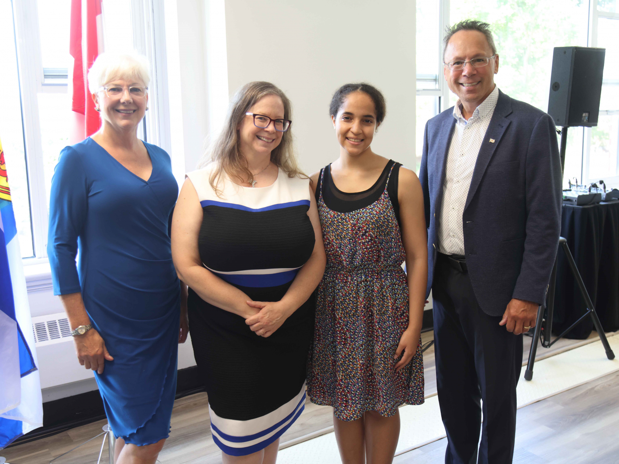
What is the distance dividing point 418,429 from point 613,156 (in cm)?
502

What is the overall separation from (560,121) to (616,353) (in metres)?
1.69

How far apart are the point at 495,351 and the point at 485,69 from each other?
1012mm

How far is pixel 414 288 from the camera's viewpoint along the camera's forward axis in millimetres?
1718

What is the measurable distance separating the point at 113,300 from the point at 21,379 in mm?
602

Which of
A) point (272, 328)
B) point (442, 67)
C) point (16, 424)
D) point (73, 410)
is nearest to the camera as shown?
point (272, 328)

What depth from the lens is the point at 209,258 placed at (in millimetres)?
1504

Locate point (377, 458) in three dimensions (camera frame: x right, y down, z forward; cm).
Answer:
(24, 82, 176)

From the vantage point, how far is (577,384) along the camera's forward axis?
298 centimetres

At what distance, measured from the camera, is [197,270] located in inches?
59.1

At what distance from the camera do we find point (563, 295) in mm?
3797

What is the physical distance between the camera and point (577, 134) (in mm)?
5574

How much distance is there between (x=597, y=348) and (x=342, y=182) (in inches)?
113

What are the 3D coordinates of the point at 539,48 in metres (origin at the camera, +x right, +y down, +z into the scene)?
(2.39, -1.90, 5.08)

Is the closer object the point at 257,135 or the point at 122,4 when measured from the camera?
the point at 257,135

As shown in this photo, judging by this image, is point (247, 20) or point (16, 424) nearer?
point (16, 424)

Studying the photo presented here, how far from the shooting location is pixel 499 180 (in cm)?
169

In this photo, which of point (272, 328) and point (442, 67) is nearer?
point (272, 328)

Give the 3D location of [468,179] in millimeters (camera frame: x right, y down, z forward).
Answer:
(578, -189, 1778)

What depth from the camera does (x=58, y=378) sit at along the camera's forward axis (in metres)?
2.57

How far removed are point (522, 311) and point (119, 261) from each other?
1360 mm

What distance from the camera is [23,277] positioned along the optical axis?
1.86m

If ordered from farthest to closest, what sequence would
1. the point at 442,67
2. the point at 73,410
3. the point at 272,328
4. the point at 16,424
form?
the point at 442,67 > the point at 73,410 > the point at 16,424 > the point at 272,328
